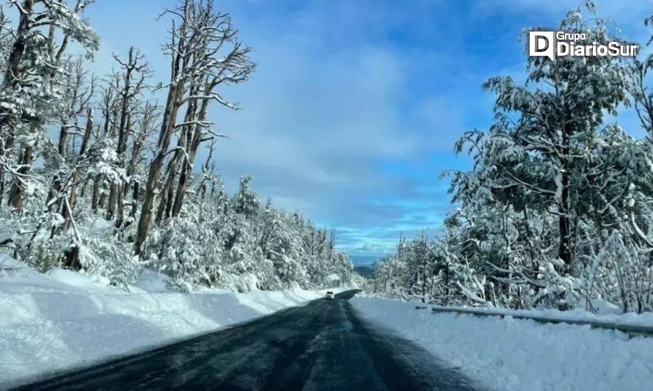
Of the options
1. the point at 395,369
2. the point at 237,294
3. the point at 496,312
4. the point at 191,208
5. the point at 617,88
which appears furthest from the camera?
the point at 191,208

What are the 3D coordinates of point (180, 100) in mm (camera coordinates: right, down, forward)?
(-6343, -4154, 19578)

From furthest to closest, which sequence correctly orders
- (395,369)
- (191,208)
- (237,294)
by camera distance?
(191,208) > (237,294) > (395,369)

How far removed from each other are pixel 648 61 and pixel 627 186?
495cm

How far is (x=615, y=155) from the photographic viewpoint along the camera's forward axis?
14.9 meters

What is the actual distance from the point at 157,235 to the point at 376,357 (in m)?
15.6

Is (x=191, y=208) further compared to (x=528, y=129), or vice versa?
(x=191, y=208)

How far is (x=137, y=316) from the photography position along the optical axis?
13250 millimetres

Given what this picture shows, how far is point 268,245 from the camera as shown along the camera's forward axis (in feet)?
208

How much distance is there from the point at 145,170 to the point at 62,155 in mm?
22646

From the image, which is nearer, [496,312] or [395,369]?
[395,369]

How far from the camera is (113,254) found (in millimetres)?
17859

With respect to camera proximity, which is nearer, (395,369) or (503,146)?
(395,369)

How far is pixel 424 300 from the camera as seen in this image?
3975 cm

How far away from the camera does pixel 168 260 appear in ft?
72.5

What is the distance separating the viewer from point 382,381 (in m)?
7.43

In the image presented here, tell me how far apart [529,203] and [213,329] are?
1255cm

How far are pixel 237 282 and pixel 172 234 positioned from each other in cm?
1600

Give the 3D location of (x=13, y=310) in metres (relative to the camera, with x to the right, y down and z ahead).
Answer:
(-6.18, 2.28, 8.88)

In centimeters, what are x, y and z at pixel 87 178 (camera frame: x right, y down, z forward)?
(-857, -61, 1612)

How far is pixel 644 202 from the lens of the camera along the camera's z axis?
49.5 ft

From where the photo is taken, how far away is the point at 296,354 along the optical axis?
32.8ft

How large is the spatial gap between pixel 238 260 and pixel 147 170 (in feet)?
46.0
